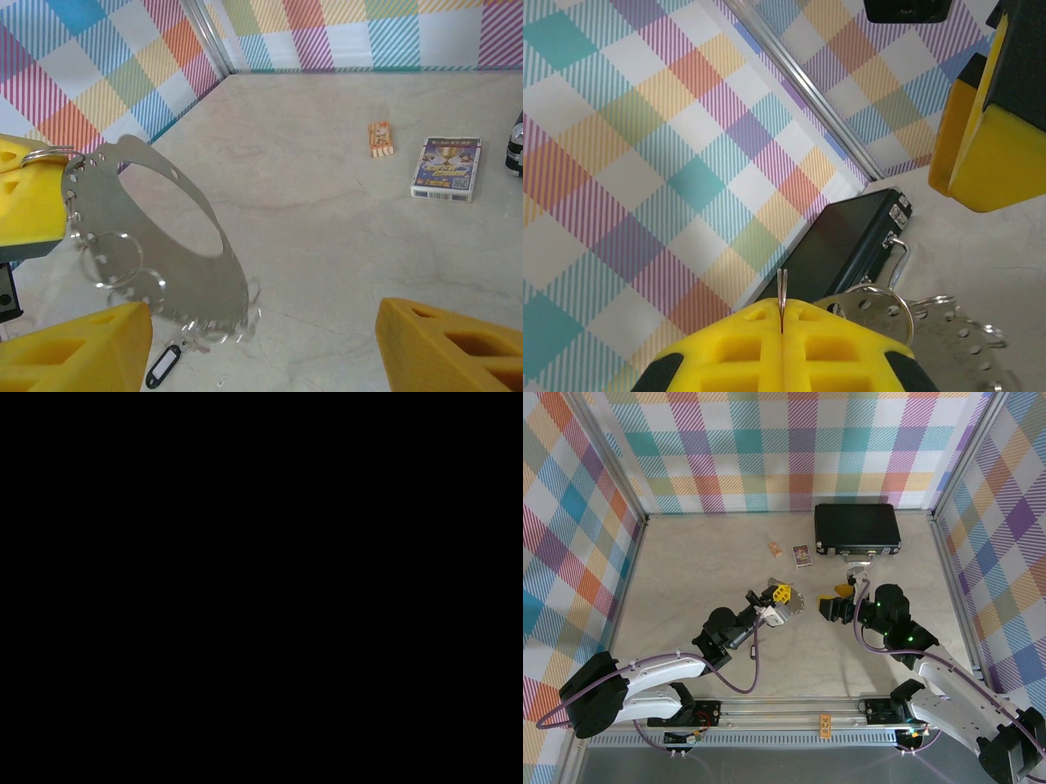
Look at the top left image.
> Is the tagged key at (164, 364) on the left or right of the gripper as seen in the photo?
left
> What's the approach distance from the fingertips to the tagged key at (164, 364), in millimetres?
approximately 164 mm
